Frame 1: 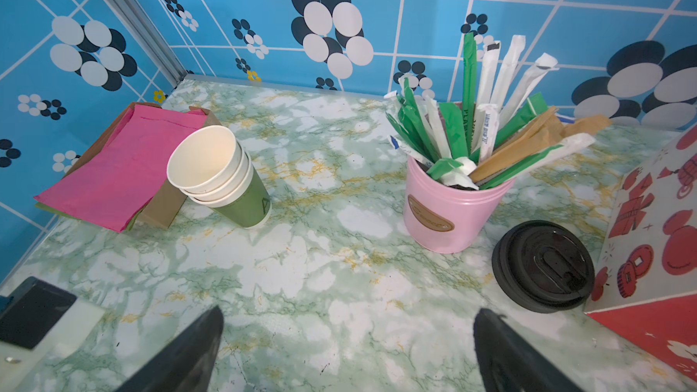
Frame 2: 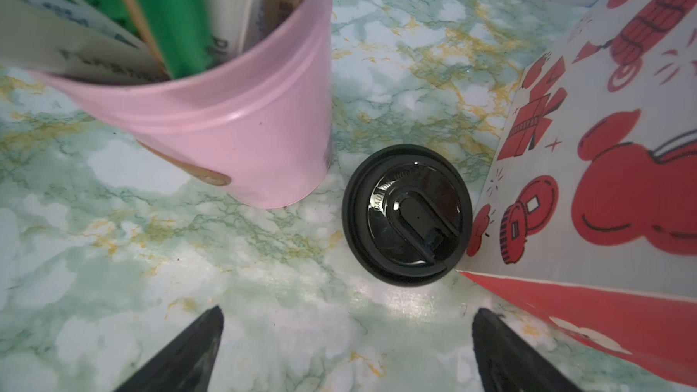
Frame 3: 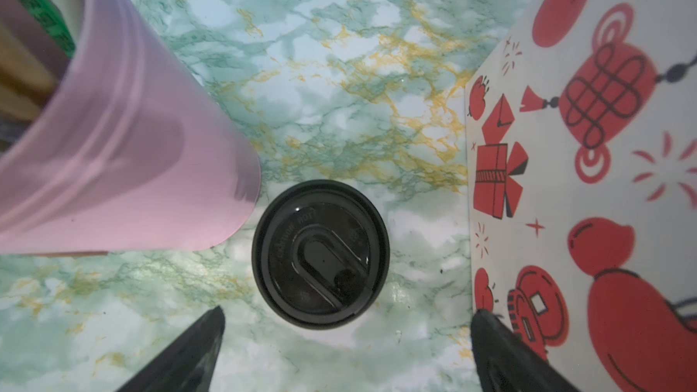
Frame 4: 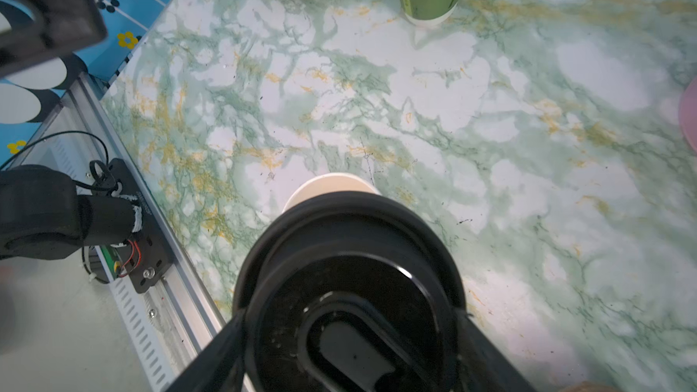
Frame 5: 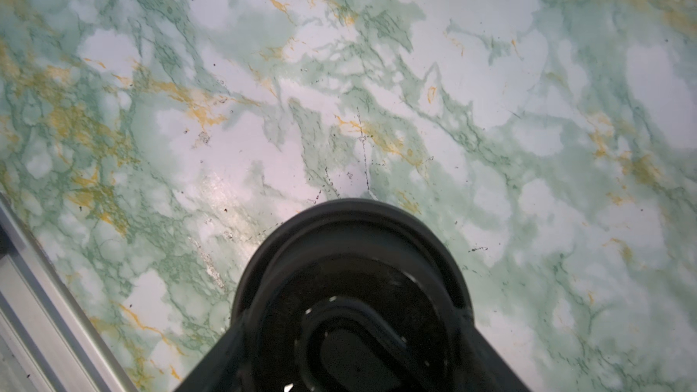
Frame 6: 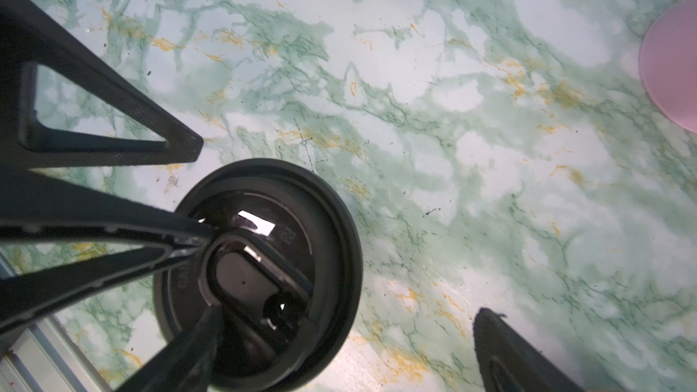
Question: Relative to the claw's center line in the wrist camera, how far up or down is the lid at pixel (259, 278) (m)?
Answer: Up by 0.014 meters

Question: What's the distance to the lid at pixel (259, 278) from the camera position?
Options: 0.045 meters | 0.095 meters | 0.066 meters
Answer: 0.095 meters

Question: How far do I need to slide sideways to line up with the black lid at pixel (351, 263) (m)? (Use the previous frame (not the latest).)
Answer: Right by 0.003 meters

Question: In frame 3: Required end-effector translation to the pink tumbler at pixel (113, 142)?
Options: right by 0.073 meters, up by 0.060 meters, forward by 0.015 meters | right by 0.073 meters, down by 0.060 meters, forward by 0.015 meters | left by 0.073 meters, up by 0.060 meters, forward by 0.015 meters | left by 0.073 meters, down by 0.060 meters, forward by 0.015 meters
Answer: left by 0.073 meters, up by 0.060 meters, forward by 0.015 meters

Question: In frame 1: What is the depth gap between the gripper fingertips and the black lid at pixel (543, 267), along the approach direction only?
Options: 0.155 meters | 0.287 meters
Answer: 0.155 meters

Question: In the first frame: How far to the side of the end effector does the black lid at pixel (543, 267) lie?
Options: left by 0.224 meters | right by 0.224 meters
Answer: right by 0.224 meters

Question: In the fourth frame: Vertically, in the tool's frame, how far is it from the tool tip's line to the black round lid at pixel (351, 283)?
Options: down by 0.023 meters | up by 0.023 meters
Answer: up by 0.023 meters

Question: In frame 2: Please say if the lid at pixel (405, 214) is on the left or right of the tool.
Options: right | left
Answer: right

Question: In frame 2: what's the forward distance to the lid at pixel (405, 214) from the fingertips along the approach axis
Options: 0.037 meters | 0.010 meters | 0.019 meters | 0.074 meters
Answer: 0.074 meters

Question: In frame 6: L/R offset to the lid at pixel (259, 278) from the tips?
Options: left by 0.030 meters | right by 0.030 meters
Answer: left by 0.030 meters

